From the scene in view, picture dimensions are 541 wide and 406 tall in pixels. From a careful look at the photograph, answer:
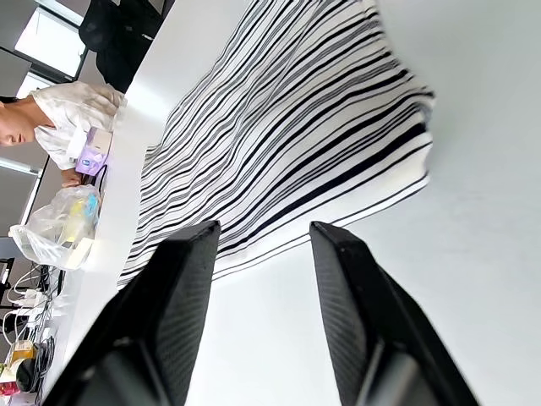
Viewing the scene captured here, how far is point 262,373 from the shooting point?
14.9 cm

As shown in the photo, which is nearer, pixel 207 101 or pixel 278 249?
pixel 278 249

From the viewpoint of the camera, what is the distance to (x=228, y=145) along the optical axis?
239 millimetres

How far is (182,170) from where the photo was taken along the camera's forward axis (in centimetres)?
30.4

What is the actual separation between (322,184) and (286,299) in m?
0.070

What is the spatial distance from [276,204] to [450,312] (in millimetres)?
104

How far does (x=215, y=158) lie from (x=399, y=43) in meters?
0.172

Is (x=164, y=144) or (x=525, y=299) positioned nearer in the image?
(x=525, y=299)

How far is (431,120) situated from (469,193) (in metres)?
0.039

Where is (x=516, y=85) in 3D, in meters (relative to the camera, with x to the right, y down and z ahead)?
(0.096, -0.052, 0.099)

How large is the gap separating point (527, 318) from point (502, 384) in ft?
0.074

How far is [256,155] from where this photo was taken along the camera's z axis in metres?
0.196

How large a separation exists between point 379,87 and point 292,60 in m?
0.089

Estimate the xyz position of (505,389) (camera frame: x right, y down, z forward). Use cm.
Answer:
(7.4, 5.5, 7.9)

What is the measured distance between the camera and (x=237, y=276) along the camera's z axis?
18.6 centimetres

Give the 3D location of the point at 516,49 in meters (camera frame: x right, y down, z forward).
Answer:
(0.100, -0.069, 0.102)

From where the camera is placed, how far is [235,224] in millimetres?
196

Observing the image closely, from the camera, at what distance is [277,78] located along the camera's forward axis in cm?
20.8

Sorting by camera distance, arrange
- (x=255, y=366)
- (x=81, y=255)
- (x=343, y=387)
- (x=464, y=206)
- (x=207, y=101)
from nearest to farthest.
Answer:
1. (x=343, y=387)
2. (x=464, y=206)
3. (x=255, y=366)
4. (x=207, y=101)
5. (x=81, y=255)

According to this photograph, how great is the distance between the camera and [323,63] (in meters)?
0.173

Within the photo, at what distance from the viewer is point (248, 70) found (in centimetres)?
24.8

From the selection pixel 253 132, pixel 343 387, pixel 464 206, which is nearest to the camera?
pixel 343 387
